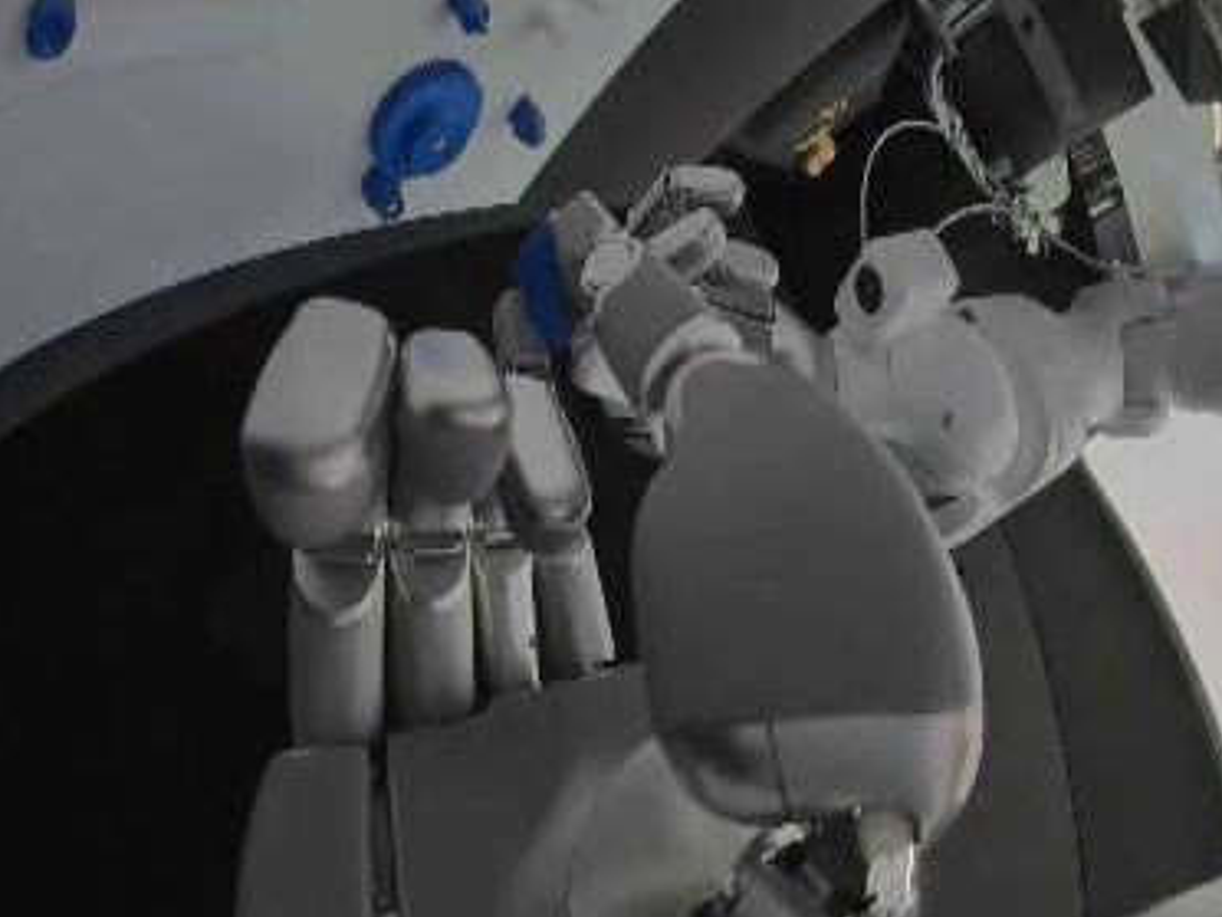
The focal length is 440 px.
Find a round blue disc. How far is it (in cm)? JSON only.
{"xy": [428, 123], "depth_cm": 18.1}
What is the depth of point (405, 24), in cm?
14.2
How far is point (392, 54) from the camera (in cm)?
15.0
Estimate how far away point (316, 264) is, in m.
0.235
